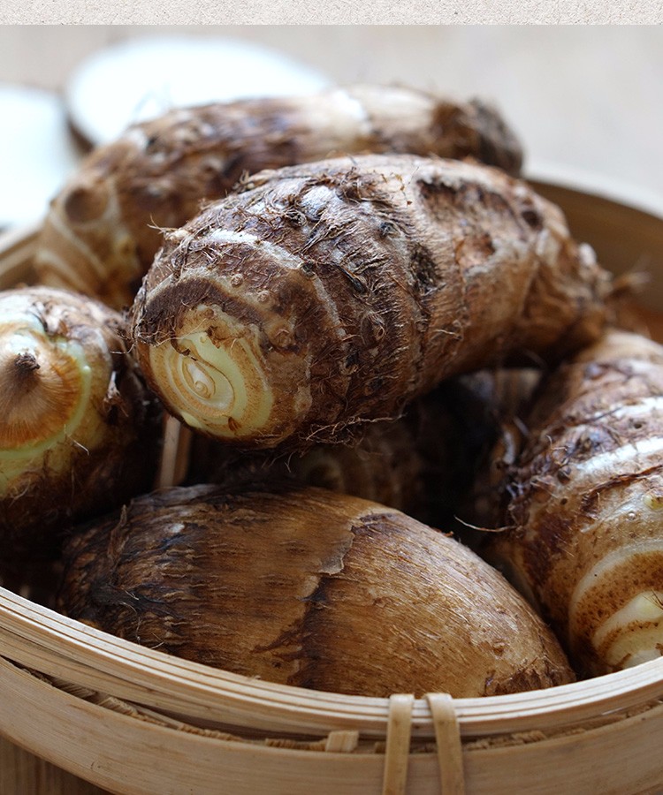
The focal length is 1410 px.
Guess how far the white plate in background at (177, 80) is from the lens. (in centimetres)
47.8 cm
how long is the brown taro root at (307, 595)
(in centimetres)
9.6 cm
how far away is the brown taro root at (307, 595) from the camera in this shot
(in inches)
10.6 in
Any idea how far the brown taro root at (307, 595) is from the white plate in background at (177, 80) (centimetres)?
25.9 cm
